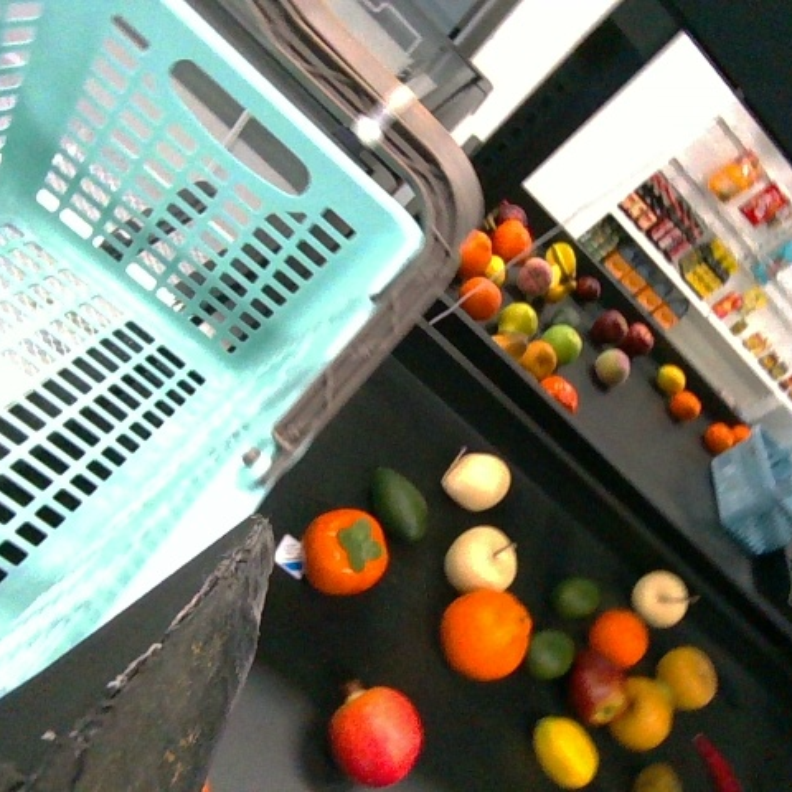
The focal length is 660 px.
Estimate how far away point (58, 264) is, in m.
0.444
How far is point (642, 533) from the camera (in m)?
1.091
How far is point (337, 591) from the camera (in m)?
0.637
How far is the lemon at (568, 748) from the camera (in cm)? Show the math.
True size: about 6.4 cm
Opposite edges: (542, 765), (590, 736)
Size in pixels = sqrt((590 - 542)^2 + (765 - 736)^2) = 56 px
Distance from the camera = focal length * true size / size in pixels = 660 * 6.4 / 56 = 75.4 cm
